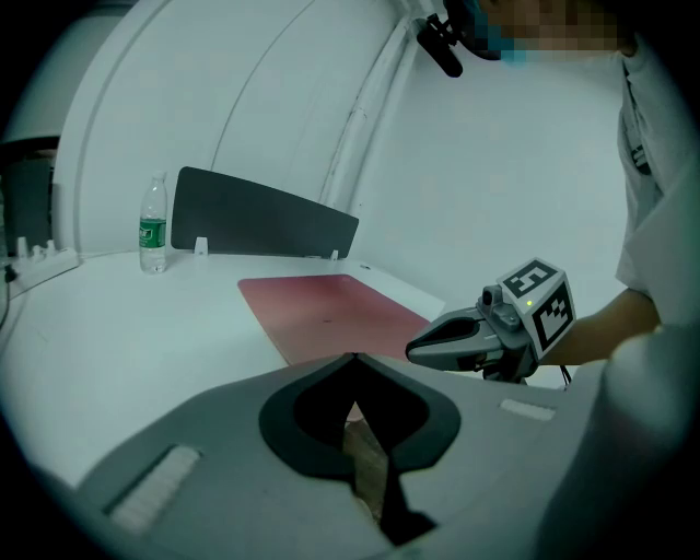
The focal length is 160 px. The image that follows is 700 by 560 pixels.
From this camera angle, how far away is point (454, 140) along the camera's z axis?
2.334 feet

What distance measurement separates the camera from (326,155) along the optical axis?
0.697 meters

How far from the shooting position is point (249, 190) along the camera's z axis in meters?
0.438

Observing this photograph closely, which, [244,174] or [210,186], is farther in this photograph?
[244,174]

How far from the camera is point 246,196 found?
1.439 feet

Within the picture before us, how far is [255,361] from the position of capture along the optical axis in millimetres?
193

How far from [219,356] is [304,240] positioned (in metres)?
0.583

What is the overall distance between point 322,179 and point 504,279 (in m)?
0.841

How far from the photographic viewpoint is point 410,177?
2.935 ft

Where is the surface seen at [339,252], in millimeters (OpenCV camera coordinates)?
(-68, -140, 888)

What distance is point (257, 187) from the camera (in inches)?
17.74

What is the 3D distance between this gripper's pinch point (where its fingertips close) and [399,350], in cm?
25.6

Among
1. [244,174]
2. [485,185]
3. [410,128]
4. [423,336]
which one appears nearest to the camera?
[423,336]

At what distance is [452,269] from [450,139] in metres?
0.789

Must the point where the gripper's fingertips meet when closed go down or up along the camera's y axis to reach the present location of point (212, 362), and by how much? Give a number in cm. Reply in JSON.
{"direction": "down", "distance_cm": 5.6}

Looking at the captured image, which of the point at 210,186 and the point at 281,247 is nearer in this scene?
the point at 210,186

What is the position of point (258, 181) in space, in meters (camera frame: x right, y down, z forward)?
(-0.366, -0.380, 0.542)

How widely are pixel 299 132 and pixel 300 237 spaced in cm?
46.4

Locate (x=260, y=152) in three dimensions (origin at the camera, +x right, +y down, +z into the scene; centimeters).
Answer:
(-34.7, -47.8, 49.2)

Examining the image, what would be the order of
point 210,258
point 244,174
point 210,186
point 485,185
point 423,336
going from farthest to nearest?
1. point 485,185
2. point 244,174
3. point 210,258
4. point 210,186
5. point 423,336

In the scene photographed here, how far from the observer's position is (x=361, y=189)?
86.7 centimetres

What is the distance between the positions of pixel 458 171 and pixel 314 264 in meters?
0.930

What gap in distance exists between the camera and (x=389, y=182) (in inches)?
38.31

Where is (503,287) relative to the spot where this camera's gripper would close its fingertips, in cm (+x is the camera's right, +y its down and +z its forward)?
(16.8, -4.2, 4.2)

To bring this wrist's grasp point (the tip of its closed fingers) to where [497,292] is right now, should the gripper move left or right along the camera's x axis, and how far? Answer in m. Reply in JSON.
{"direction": "right", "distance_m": 0.161}

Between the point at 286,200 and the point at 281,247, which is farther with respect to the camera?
the point at 281,247

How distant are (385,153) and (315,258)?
2.888ft
